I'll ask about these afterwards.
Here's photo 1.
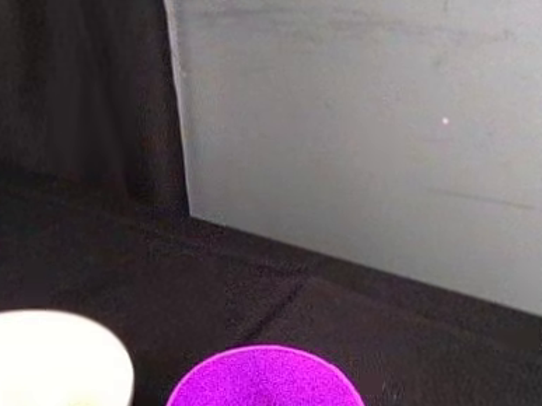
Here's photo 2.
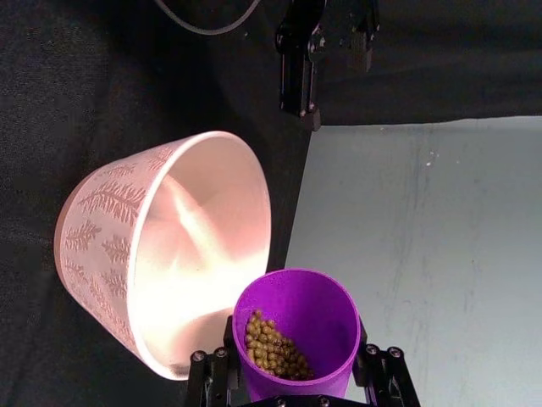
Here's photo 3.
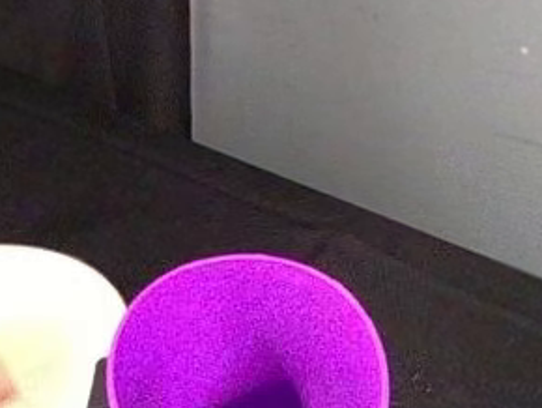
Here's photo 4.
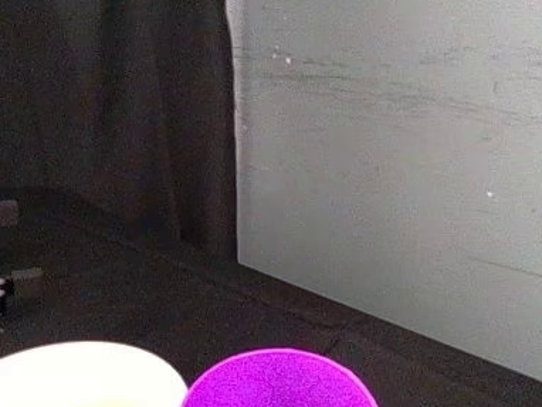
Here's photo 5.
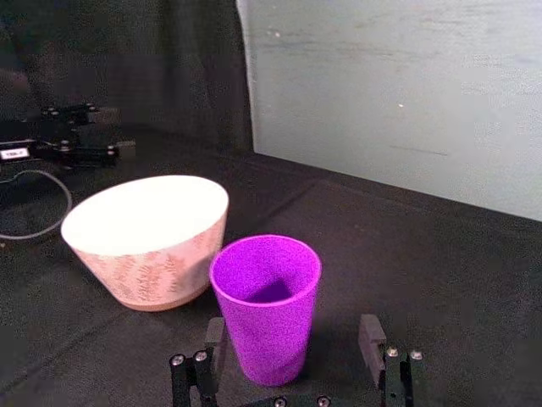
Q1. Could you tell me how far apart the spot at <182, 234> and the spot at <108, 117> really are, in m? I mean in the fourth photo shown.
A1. 0.237

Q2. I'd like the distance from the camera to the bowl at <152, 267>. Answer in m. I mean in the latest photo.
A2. 0.235

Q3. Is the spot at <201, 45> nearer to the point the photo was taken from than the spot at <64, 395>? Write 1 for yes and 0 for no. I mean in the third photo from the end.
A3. 0

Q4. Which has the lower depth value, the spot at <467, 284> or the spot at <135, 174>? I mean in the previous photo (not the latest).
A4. spot at <467, 284>

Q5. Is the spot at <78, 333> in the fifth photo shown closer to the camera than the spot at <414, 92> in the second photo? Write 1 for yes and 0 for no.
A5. 1

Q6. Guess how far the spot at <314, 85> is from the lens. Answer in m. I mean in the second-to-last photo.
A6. 0.841

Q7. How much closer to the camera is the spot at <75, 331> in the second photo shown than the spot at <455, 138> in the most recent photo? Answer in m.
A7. 0.462

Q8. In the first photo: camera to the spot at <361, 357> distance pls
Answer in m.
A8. 0.355

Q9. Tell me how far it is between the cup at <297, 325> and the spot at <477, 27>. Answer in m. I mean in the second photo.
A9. 0.706

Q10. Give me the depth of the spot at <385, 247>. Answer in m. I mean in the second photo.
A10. 0.734

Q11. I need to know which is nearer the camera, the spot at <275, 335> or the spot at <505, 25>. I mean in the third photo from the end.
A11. spot at <275, 335>

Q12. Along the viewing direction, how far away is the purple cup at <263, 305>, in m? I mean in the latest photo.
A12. 0.168

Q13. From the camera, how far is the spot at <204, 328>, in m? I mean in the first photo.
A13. 0.386

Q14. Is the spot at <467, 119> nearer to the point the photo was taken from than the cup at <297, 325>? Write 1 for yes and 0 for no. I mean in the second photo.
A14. 0

